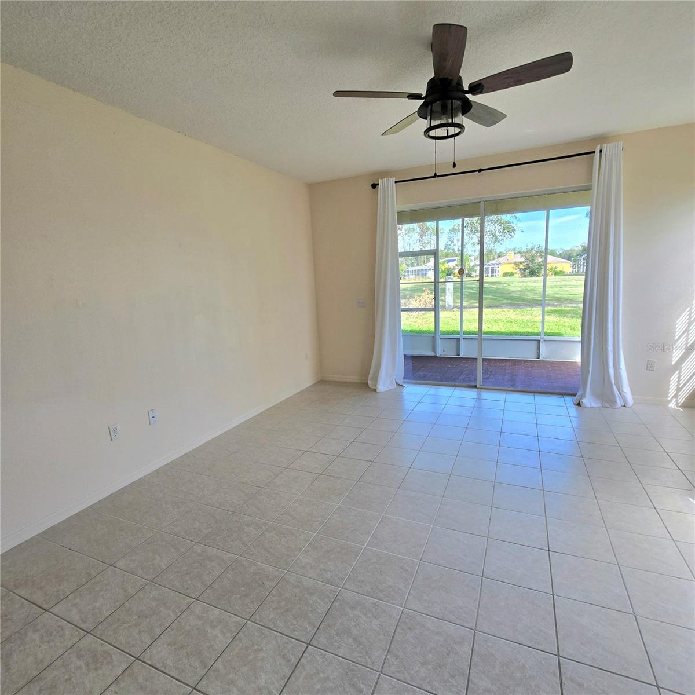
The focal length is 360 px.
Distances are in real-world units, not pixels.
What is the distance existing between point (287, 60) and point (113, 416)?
2623mm

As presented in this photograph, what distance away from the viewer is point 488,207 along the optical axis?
14.5ft

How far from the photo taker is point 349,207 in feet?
16.2

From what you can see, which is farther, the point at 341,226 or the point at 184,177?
the point at 341,226

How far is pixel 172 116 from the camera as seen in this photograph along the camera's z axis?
2.78 meters

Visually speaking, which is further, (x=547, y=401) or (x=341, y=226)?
(x=341, y=226)

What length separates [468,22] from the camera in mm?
1907

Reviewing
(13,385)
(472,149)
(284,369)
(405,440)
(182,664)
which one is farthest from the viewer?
(284,369)

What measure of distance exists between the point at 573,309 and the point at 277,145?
3755mm

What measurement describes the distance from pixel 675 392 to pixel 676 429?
0.80 meters

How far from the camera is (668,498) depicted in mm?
2291

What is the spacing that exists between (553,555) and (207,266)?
11.1ft

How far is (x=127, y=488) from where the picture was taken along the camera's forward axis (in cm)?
269

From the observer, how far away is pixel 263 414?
4.12 meters

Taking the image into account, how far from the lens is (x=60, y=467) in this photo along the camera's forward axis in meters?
2.34

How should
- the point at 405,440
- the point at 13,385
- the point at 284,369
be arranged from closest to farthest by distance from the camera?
the point at 13,385 → the point at 405,440 → the point at 284,369

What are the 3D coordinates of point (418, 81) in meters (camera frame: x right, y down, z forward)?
(0.48, -1.81, 2.48)

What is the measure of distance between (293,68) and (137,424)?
8.89 feet

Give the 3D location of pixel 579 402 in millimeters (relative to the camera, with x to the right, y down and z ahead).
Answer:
(2545, 600, 3990)

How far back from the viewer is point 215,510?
2381 millimetres

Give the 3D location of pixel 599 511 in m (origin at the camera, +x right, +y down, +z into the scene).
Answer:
(1.53, 0.99, 2.21)

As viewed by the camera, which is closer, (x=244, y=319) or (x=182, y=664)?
(x=182, y=664)

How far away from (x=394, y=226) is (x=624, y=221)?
2.43 metres
